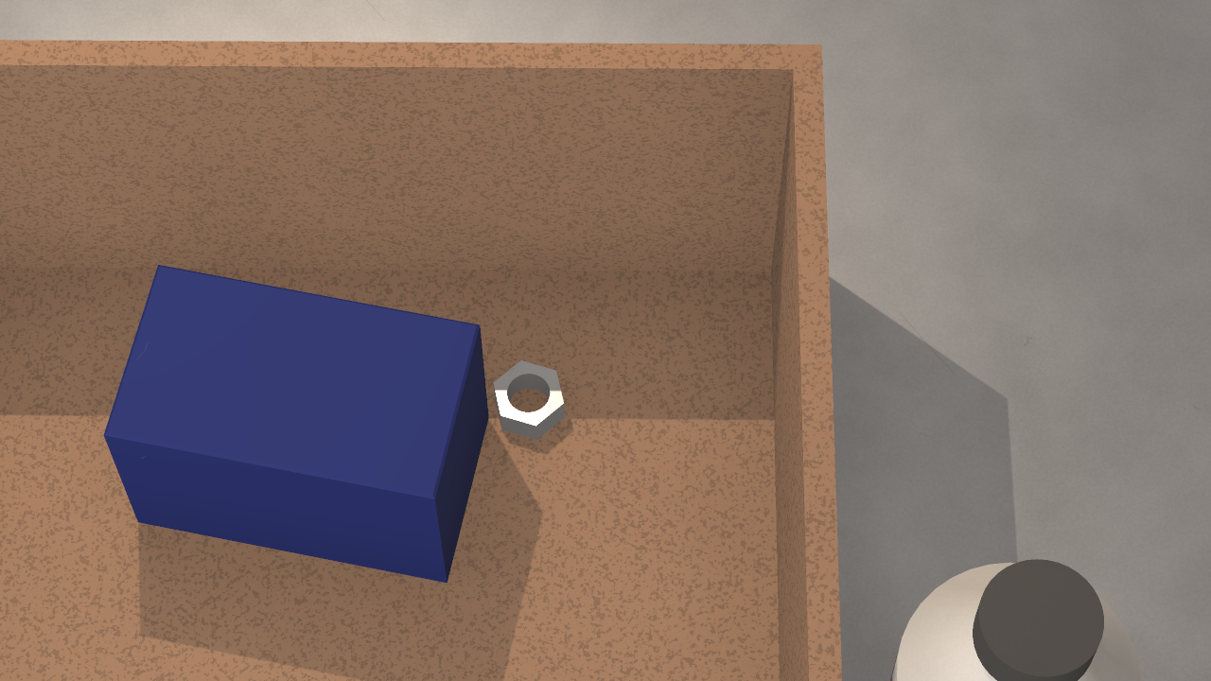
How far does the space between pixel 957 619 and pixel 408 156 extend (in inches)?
8.53

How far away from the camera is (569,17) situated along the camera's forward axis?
0.90 metres

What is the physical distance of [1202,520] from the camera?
0.82 metres

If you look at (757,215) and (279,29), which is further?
(279,29)

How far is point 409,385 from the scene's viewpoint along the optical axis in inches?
30.28

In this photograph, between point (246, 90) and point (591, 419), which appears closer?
point (246, 90)

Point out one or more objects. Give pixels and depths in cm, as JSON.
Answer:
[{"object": "nut", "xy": [529, 380], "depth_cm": 83.4}]

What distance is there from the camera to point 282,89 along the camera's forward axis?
763 mm

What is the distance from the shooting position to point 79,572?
2.666ft

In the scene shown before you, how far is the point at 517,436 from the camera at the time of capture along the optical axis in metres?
0.83

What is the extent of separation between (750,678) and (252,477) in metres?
0.15

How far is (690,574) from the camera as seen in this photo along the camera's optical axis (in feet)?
2.66

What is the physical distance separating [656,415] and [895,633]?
0.10 metres

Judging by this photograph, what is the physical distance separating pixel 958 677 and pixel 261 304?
228 mm

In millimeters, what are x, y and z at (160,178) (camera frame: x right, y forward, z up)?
(-130, 808, 47)

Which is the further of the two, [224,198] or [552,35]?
[552,35]

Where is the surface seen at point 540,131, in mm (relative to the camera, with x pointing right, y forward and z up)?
(-18, 783, 59)

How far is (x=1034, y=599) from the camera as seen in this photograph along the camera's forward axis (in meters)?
0.67
